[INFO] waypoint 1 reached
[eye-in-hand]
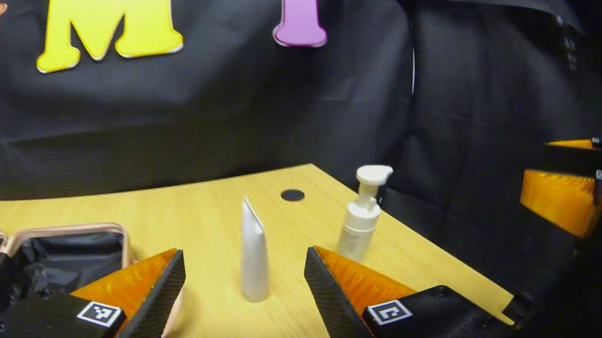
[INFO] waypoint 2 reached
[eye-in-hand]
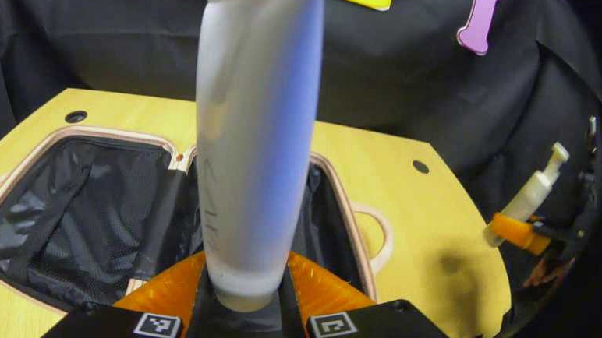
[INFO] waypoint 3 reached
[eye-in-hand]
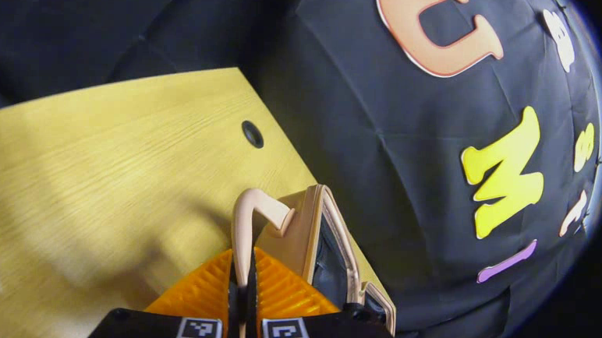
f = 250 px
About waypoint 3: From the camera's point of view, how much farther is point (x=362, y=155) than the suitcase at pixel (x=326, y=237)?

The front-to-back separation from the suitcase at pixel (x=326, y=237) back to point (x=362, y=155) is 10.7in.

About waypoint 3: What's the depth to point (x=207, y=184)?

The camera depth at point (x=207, y=184) is 9.7in.

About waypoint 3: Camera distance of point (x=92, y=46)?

Point (x=92, y=46) sits 13.0in from the camera.

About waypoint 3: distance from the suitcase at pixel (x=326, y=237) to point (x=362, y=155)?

As the crow flies, the suitcase at pixel (x=326, y=237) to point (x=362, y=155) is 12.3in.

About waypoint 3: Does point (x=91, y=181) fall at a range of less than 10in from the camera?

yes

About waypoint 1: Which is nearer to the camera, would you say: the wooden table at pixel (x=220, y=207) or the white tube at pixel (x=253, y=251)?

Between the wooden table at pixel (x=220, y=207) and the white tube at pixel (x=253, y=251), the one more in the foreground is the white tube.

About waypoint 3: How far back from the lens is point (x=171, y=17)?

The camera is separated from point (x=171, y=17) by 15.3in.

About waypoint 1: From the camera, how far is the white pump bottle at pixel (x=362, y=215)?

As far as I can tell, the white pump bottle at pixel (x=362, y=215) is 10.9in from the camera.

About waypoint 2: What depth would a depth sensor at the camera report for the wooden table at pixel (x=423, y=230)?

The distance between the lens and the wooden table at pixel (x=423, y=230) is 16.3in.

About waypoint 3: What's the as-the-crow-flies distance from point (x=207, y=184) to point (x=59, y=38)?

Measured in 3D, the distance from point (x=207, y=184) to point (x=59, y=38) is 19.3in.

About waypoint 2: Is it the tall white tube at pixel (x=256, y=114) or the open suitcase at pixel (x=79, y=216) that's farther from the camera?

As for the tall white tube at pixel (x=256, y=114) and the open suitcase at pixel (x=79, y=216), the farther away is the open suitcase.

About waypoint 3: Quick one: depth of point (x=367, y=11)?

The camera sees point (x=367, y=11) at a depth of 15.3in.

